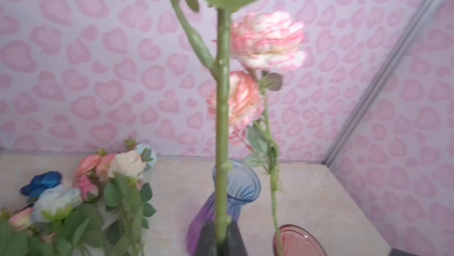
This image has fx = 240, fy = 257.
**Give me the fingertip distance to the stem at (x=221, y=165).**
I estimate 3.0 centimetres.

